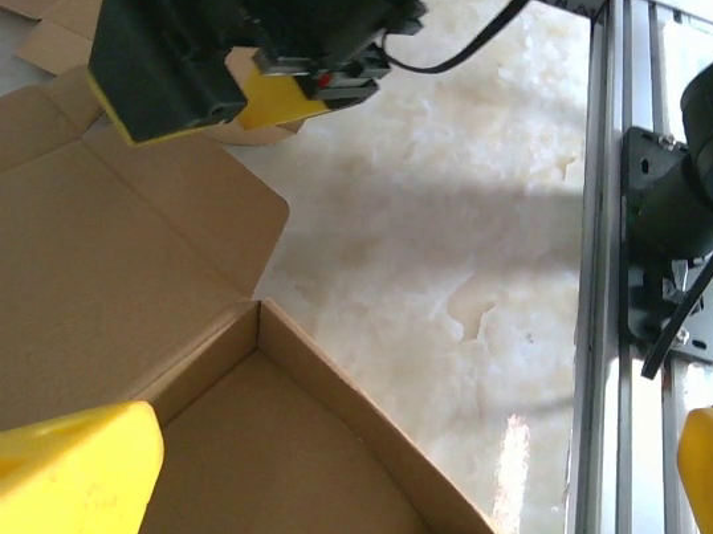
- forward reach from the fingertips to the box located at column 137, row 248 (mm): 159
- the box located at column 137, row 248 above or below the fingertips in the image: above
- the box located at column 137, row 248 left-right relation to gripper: left
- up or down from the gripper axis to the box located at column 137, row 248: down
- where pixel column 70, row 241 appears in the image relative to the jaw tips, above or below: above
